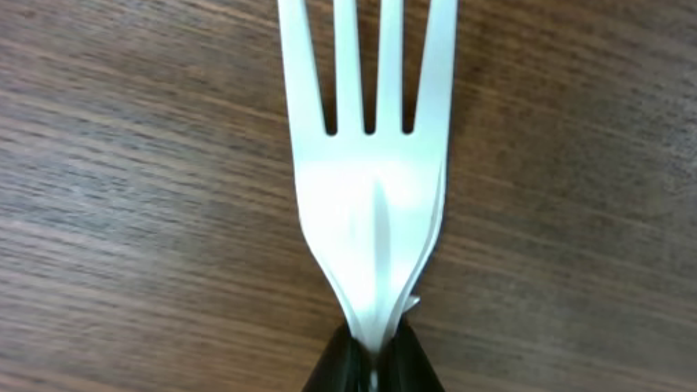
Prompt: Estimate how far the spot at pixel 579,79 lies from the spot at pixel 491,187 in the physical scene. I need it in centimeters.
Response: 2.4 cm

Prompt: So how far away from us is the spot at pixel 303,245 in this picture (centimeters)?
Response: 9.1 cm

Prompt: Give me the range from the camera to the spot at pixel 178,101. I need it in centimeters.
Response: 8.1 cm

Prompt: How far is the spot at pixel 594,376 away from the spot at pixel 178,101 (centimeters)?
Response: 10.7 cm

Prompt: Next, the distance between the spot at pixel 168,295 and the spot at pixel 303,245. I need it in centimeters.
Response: 3.2 cm

